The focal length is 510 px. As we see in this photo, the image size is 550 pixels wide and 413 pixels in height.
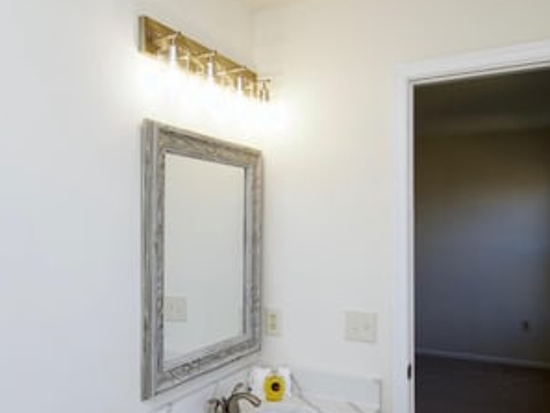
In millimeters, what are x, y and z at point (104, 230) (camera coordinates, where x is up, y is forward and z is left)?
(-72, 1518, 520)

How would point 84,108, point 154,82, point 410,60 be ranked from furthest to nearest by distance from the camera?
point 410,60
point 154,82
point 84,108

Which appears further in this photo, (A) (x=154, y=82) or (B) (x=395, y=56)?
(B) (x=395, y=56)

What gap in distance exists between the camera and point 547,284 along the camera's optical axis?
5.62 metres

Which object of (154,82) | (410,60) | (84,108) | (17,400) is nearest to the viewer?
(17,400)

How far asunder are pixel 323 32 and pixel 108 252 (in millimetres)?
1343

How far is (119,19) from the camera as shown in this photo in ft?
5.20

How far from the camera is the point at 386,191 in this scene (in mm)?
2088

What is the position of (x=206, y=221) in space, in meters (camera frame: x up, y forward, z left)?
(-0.06, 1.96, 0.27)

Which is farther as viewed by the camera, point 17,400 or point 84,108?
point 84,108

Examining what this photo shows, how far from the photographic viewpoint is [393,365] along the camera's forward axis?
6.74ft

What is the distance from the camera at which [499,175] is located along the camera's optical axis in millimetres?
5851

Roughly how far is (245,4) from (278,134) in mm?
599

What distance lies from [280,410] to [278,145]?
1112 millimetres

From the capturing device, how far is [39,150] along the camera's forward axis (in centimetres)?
131

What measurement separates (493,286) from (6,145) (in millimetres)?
5677

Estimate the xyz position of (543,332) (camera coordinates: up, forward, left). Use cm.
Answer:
(-135, 565, -285)

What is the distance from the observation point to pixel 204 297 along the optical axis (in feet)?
6.33

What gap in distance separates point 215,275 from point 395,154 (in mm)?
864

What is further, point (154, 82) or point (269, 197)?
point (269, 197)

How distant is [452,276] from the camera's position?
6.08 metres

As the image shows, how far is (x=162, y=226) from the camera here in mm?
1712

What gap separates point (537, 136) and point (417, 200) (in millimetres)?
1438
